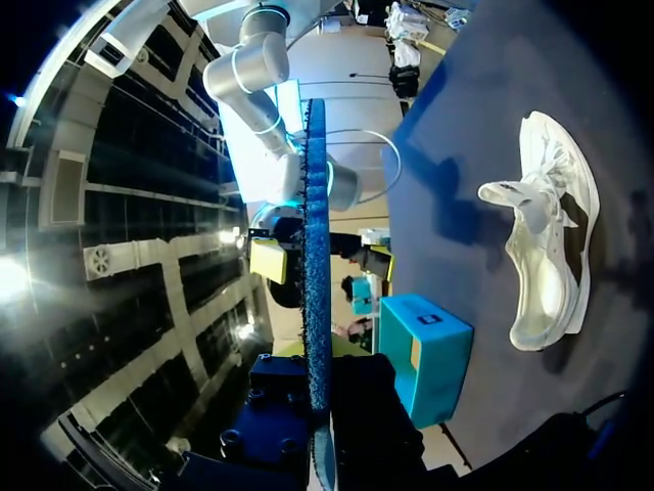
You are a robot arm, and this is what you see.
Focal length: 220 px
What depth does the camera see pixel (x=177, y=128) at (m)?

3.45 m

Find how much deeper pixel (x=184, y=338) is than pixel (x=404, y=256) in this image. Use m.

2.63 m

what is distance of pixel (x=265, y=316) to the camera
Use m.

6.08 m

depth check: pixel (x=507, y=269) vs pixel (x=243, y=272), which is farther

pixel (x=243, y=272)

